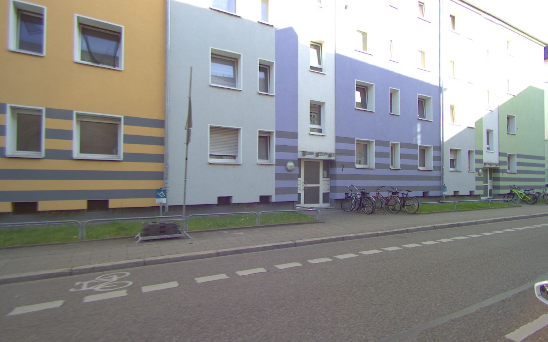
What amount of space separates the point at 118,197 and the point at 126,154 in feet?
4.35

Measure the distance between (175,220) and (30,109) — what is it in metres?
5.07

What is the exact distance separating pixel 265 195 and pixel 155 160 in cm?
448

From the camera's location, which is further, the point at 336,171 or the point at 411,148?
the point at 411,148

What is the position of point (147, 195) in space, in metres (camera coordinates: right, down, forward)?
(-4.22, 0.71, 9.24)

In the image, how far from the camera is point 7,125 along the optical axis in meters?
7.68

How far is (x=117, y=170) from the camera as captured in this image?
8.81 m

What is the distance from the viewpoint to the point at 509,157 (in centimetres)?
2095

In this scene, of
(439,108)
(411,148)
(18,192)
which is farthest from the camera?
(439,108)

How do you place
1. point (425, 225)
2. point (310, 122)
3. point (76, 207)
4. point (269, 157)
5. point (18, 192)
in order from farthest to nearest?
point (310, 122) → point (269, 157) → point (425, 225) → point (76, 207) → point (18, 192)

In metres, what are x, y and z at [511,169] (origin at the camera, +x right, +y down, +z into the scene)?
(17.31, -0.24, 20.63)

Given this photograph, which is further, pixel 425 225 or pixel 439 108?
pixel 439 108

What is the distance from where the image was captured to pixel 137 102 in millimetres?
9097

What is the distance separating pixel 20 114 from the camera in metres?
7.95

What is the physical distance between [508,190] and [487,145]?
323cm

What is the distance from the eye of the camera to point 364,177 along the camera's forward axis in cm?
1384

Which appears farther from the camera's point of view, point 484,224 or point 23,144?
point 484,224

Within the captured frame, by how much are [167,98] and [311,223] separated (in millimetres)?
6292

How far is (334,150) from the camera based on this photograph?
12.8 m

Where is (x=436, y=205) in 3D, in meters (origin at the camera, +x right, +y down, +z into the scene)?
(7.53, 1.49, 13.19)

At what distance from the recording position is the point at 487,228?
8.78m

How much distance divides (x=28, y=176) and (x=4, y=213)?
1.11 meters

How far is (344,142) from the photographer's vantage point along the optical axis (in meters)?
13.2
